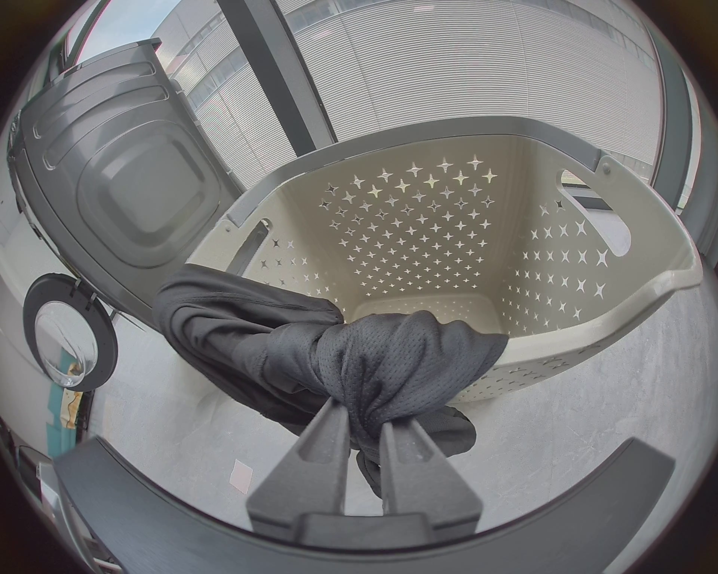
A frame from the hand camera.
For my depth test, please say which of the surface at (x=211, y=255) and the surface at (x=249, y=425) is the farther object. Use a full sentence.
Of the surface at (x=211, y=255) and the surface at (x=249, y=425), the one with the larger depth is the surface at (x=249, y=425).
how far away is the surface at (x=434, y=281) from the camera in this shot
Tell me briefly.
The surface at (x=434, y=281) is at a depth of 37 centimeters.
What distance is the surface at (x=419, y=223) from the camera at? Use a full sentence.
The distance between the lens and the surface at (x=419, y=223) is 28 centimeters.
